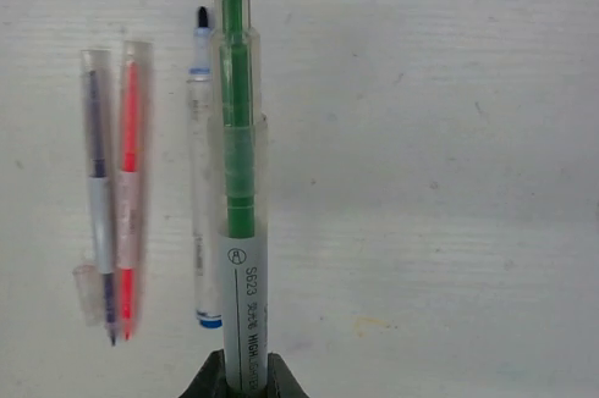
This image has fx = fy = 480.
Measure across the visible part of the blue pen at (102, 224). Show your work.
Actual size ≈ 13.9 cm
Edges: (95, 50), (107, 333)
Apparent size = √((107 − 95)² + (333 − 50)²) = 283 px
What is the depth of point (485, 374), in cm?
22.9
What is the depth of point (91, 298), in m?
0.254
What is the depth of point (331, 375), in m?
0.245
